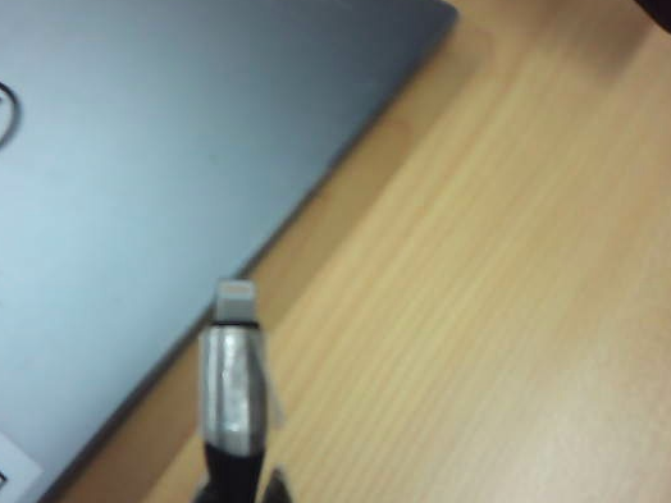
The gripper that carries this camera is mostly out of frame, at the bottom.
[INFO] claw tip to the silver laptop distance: 153 mm
